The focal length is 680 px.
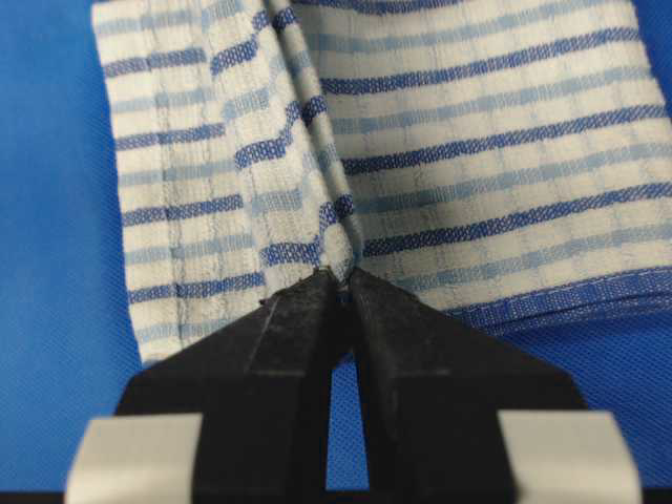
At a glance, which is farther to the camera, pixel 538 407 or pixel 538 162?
pixel 538 162

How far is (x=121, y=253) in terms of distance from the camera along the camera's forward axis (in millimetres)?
217

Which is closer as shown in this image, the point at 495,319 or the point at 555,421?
the point at 555,421

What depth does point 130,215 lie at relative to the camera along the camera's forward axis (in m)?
0.207

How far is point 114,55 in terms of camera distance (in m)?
0.215

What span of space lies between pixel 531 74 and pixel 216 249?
0.352 feet

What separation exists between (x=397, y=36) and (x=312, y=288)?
10.5cm

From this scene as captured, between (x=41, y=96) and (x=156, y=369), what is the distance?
173 mm

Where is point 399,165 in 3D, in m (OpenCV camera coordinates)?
(0.020, -0.029, 0.202)

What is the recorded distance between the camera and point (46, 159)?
0.225 metres

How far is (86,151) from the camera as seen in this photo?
0.734ft

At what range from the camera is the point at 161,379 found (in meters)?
0.085

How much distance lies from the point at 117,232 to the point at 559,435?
0.567 ft

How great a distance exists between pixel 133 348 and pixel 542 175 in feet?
0.440

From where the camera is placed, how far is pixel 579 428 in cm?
7.5

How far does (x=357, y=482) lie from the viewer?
8.05 inches

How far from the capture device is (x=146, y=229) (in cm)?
20.5

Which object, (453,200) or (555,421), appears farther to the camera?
(453,200)

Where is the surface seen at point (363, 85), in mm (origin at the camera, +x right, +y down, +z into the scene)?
(10, -53, 205)

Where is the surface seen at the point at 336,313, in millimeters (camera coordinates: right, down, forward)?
(1, 10, 137)

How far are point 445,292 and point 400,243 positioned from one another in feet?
0.063
